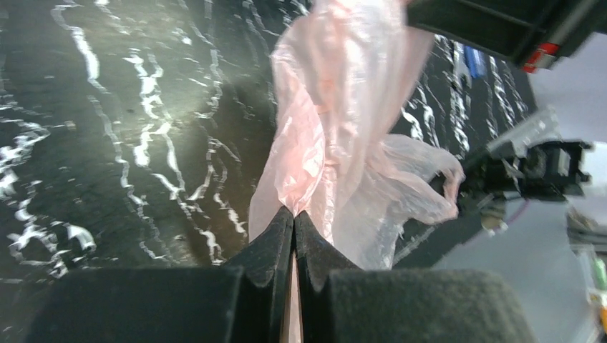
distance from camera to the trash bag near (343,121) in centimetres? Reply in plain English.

About 18.6 cm from the camera.

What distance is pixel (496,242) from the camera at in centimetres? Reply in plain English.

It's about 57.1 cm away.

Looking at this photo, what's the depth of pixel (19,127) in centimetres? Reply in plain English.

Roughly 25.9 cm.

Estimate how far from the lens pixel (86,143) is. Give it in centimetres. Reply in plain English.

About 28.1 cm.

